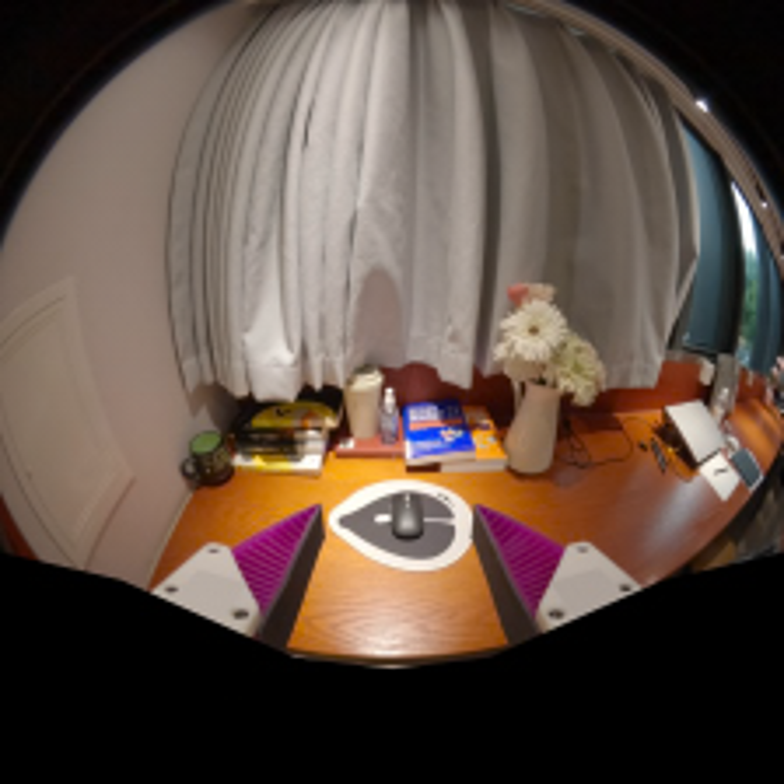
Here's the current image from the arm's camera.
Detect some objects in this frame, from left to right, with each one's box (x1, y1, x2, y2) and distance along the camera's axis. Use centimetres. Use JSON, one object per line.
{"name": "green mug", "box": [182, 430, 234, 486], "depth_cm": 54.4}
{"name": "yellow black book", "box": [231, 385, 343, 438], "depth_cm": 69.3}
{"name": "gray white mouse pad", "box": [329, 480, 472, 570], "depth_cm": 53.0}
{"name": "orange book", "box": [332, 434, 406, 458], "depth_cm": 68.9}
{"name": "beige cup", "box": [343, 368, 382, 438], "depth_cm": 64.4}
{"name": "clear spray bottle", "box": [382, 388, 399, 444], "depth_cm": 66.6}
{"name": "black computer mouse", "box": [392, 494, 424, 539], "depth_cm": 51.8}
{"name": "blue book", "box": [402, 399, 476, 466], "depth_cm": 68.8}
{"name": "orange book", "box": [441, 402, 508, 472], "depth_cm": 63.9}
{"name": "white flower", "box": [494, 301, 567, 364], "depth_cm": 47.9}
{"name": "white flower vase", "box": [504, 382, 560, 472], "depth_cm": 58.9}
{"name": "white flower", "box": [504, 357, 546, 382], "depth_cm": 51.8}
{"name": "white flower", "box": [546, 332, 606, 406], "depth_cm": 47.7}
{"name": "black cable", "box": [556, 416, 634, 469], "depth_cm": 65.8}

